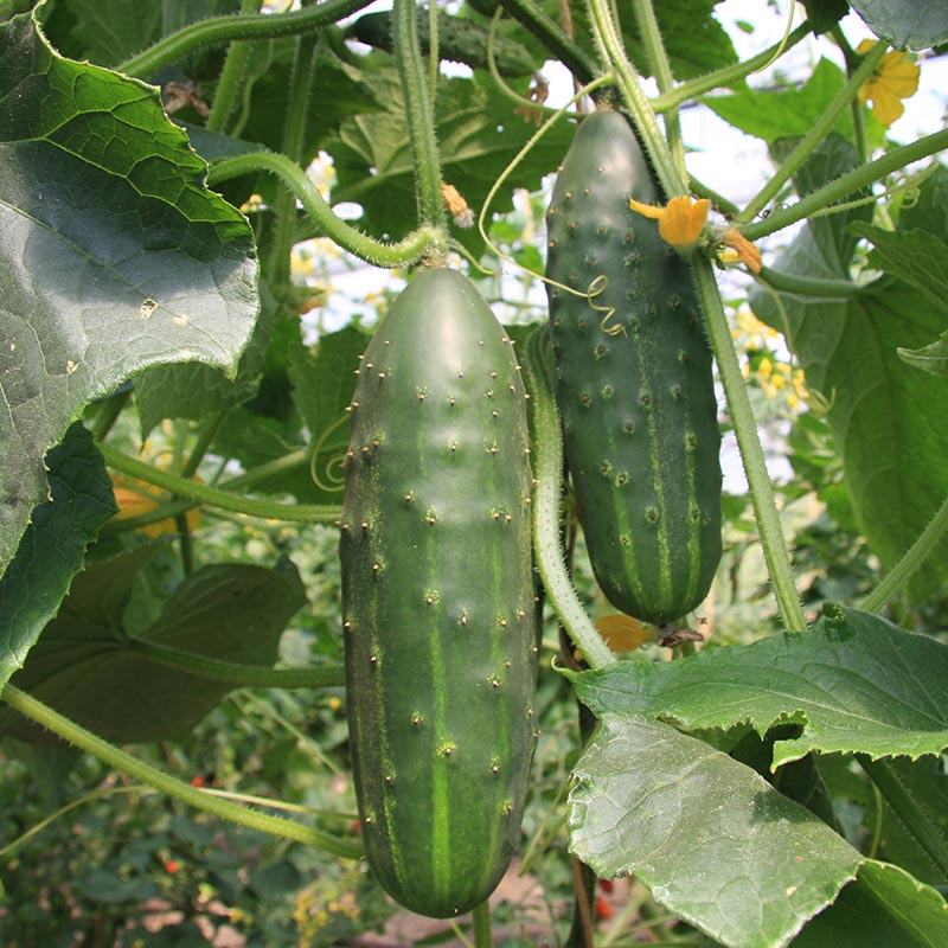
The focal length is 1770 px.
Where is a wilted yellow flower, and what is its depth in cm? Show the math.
Location: (146, 503)
Edges: (111, 487), (193, 529)
Size in the image = √((193 - 111)² + (529 - 487)²) = 92 px
True size ≈ 3.5 cm
Distance = focal length × true size / size in the image = 1770 × 3.5 / 92 = 67.3 cm
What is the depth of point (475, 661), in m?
0.457
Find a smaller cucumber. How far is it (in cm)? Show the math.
Location: (632, 380)
Edges: (593, 114), (667, 622)
Size in the image = √((667 - 593)² + (622 - 114)²) = 513 px
True size ≈ 14.8 cm
Distance = focal length × true size / size in the image = 1770 × 14.8 / 513 = 51.1 cm
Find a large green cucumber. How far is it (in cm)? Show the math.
Location: (440, 596)
Edges: (440, 269), (440, 914)
Size in the image = 914 - 269 = 645 px
True size ≈ 16.8 cm
Distance = focal length × true size / size in the image = 1770 × 16.8 / 645 = 46.1 cm
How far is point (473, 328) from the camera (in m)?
0.479
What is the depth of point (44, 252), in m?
0.439
